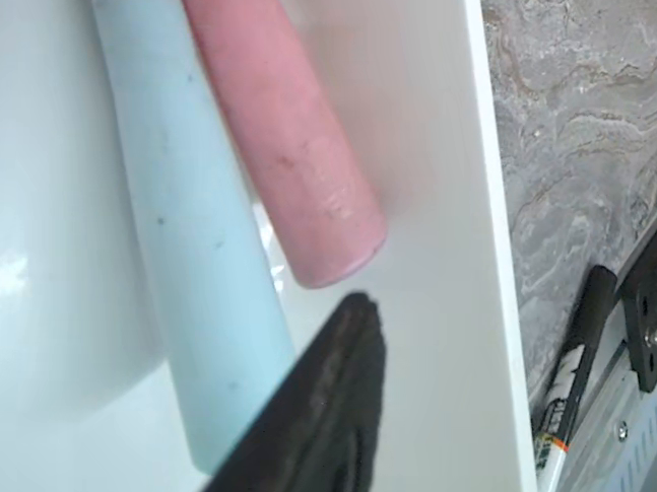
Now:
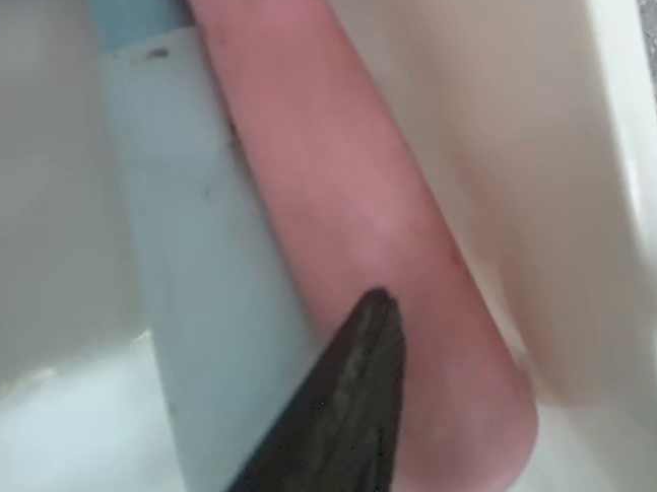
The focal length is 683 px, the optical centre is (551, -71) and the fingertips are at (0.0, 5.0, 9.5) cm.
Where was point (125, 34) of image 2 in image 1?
out of view
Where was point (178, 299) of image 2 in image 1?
[171, 145]
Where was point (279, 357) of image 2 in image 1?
[232, 186]
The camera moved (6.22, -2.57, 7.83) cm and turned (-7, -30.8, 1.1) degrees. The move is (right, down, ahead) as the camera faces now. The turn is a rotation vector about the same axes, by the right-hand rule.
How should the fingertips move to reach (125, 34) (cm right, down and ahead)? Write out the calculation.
Same point in image 1: out of view, so can't triangulate
Depth by eye ≈ 9.8 cm
Right of the camera = (x - centre x) · depth / focal length = (125 - 551) · 9.8 / 683 = -6.1 cm
Down from the camera = (y - centre y) · depth / focal length = (34 - (-71)) · 9.8 / 683 = 1.5 cm
From the fingertips = (right, down, depth) - fingertips = (-6.1, 1.5, 9.8) - (0.0, 5.0, 9.5) = (-6.1, -3.5, 0.3) cm
Between the fingers? no
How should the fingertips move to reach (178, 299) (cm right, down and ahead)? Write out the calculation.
Same point in image 1: (171, 145)
Lens distortion: small
Corrected for the turn = (171, 145) rotated by (7, 30.8, -1.1) degrees = (579, 37)
Parallax in x = 579 - 178 = 401 px
Pixels from centre = 579 - 551 = 28 px
Depth = (focal length · move right - pixels from centre · move ahead) / parallax = (683 · 6.22 - 28 · 7.83) / 401 = (4248.26 - 219.24) / 401 = 4029.02 / 401 = 10.0 cm
Right of the camera ≈ -5.5 cm
Down from the camera ≈ 5.1 cm
From the fingertips = (right, down, depth) - fingertips = (-5.5, 5.1, 10.0) - (0.0, 5.0, 9.5) = (-5.5, 0.1, 0.5) cm
Between the fingers? no
